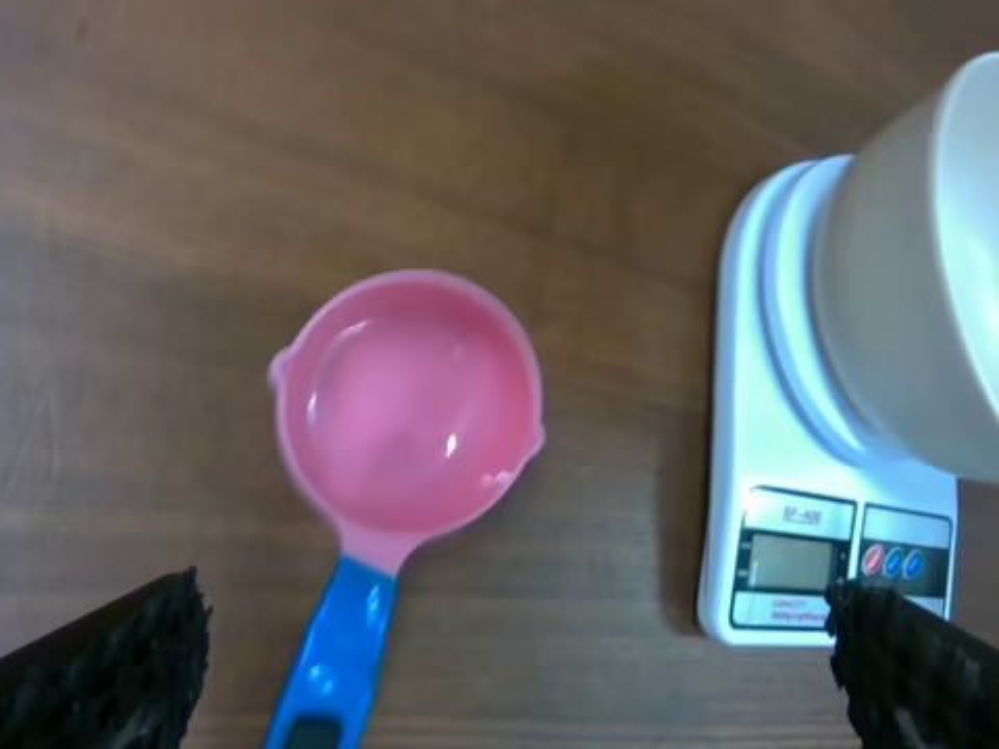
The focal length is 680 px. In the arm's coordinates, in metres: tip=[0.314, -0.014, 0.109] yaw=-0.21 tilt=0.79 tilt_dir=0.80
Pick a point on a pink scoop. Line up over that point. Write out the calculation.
Pink scoop: pixel (404, 381)
Where the gripper would land: (359, 562)
Gap right in the picture ≈ 0.016 m
Gap up in the picture ≈ 0.054 m
Picture right, in the arm's axes = (cos(yaw), sin(yaw)) = (cos(-0.21), sin(-0.21)) = (0.978, -0.208)
Picture up, in the arm's axes = (-sin(yaw), cos(yaw)) = (0.208, 0.978)
Move = gap right × picture right + gap up × picture up = 0.016 × (0.978, -0.208) + 0.054 × (0.208, 0.978) = (0.027, 0.049) m
Target = tip + move = (0.314, -0.014) + (0.027, 0.049) = (0.341, 0.035) m
Length of the move = √(0.027² + 0.049²) = 0.056 m
Already lined up (within 0.02 m)? 0.056 ≥ 0.02, so no
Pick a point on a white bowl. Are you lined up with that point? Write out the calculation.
White bowl: pixel (987, 290)
Where the gripper would land: (359, 562)
Gap right in the picture ≈ 0.292 m
Gap up in the picture ≈ 0.119 m
Picture right, in the arm's axes = (cos(yaw), sin(yaw)) = (cos(-0.21), sin(-0.21)) = (0.978, -0.208)
Picture up, in the arm's axes = (-sin(yaw), cos(yaw)) = (0.208, 0.978)
Move = gap right × picture right + gap up × picture up = 0.292 × (0.978, -0.208) + 0.119 × (0.208, 0.978) = (0.310, 0.056) m
Target = tip + move = (0.314, -0.014) + (0.310, 0.056) = (0.624, 0.042) m
Length of the move = √(0.310² + 0.056²) = 0.315 m
Lined up (within 0.02 m)? 0.315 ≥ 0.02, so no
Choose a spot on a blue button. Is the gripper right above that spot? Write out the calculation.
Blue button: pixel (895, 552)
Where the gripper would land: (359, 562)
Gap right in the picture ≈ 0.245 m
Gap up in the picture ≈ -0.004 m
Picture right, in the arm's axes = (cos(yaw), sin(yaw)) = (cos(-0.21), sin(-0.21)) = (0.978, -0.208)
Picture up, in the arm's axes = (-sin(yaw), cos(yaw)) = (0.208, 0.978)
Move = gap right × picture right + gap up × picture up = 0.245 × (0.978, -0.208) + (-0.004) × (0.208, 0.978) = (0.239, -0.055) m
Target = tip + move = (0.314, -0.014) + (0.239, -0.055) = (0.553, -0.069) m
Length of the move = √(0.239² + (-0.055)²) = 0.245 m
Lined up (within 0.02 m)? 0.245 ≥ 0.02, so no
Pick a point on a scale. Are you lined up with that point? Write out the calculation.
Scale: pixel (831, 508)
Where the gripper would land: (359, 562)
Gap right in the picture ≈ 0.199 m
Gap up in the picture ≈ 0.015 m
Picture right, in the arm's axes = (cos(yaw), sin(yaw)) = (cos(-0.21), sin(-0.21)) = (0.978, -0.208)
Picture up, in the arm's axes = (-sin(yaw), cos(yaw)) = (0.208, 0.978)
Move = gap right × picture right + gap up × picture up = 0.199 × (0.978, -0.208) + 0.015 × (0.208, 0.978) = (0.198, -0.027) m
Target = tip + move = (0.314, -0.014) + (0.198, -0.027) = (0.512, -0.041) m
Length of the move = √(0.198² + (-0.027)²) = 0.200 m
Lined up (within 0.02 m)? 0.200 ≥ 0.02, so no
